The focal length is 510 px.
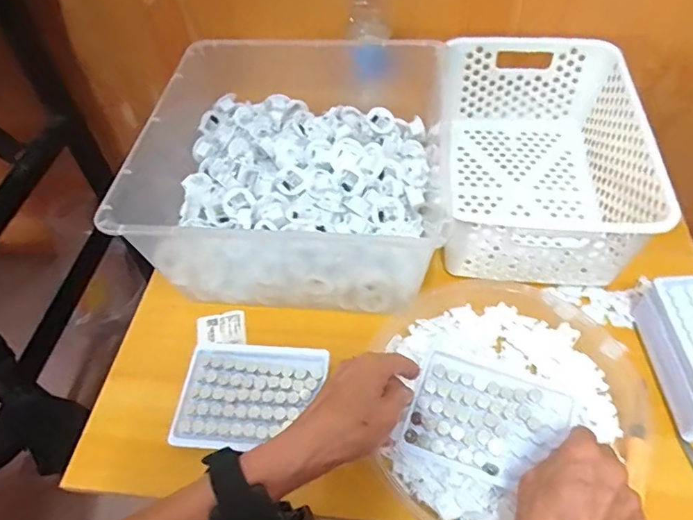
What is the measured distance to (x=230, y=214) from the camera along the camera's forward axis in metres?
0.525

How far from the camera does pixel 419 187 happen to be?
54.0 centimetres

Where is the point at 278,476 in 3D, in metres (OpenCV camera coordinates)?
(-0.041, 0.132, 0.307)

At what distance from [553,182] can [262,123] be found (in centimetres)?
36.4

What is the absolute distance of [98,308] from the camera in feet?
3.614

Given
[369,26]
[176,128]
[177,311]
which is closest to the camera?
[177,311]

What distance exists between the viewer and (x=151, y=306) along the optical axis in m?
0.551

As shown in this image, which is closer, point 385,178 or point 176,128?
point 385,178

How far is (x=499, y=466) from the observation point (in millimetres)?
404

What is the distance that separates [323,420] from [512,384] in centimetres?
19.7

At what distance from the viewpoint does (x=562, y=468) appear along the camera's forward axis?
0.330 m

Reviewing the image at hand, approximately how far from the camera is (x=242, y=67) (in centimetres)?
61.3

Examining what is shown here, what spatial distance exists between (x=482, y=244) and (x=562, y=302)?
0.103 m

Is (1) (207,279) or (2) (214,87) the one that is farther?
(2) (214,87)

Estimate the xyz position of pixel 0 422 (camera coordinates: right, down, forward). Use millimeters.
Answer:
(-521, 245, 771)

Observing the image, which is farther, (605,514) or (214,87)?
(214,87)

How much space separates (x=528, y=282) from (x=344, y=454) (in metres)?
0.300

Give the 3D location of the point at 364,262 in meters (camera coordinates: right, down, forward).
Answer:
(0.018, 0.002, 0.502)

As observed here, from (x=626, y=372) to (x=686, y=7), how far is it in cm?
52.7

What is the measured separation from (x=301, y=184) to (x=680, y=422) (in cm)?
41.5

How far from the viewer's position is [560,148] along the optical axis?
664 millimetres

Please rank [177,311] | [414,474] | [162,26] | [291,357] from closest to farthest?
[414,474] → [291,357] → [177,311] → [162,26]

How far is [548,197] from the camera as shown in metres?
0.612
